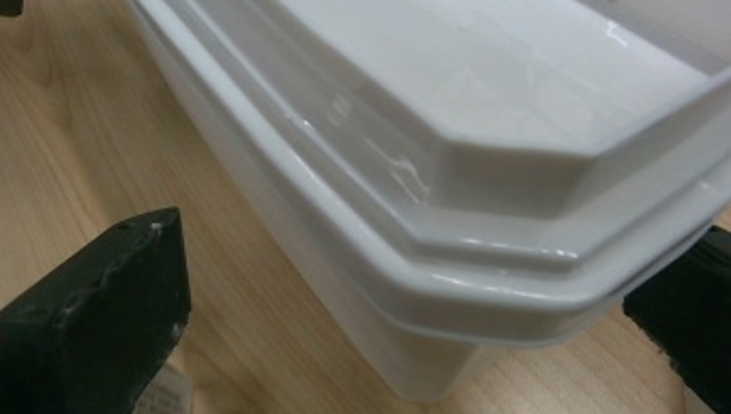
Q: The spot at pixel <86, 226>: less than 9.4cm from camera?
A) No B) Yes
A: A
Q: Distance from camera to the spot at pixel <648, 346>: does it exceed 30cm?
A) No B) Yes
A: A
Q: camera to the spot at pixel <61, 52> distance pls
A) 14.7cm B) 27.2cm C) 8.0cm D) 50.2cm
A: B
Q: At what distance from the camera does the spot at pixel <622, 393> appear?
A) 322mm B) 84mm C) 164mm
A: C
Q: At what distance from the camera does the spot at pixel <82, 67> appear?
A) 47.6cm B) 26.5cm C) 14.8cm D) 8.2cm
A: B
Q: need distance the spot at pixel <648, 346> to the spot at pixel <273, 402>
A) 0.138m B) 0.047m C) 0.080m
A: A
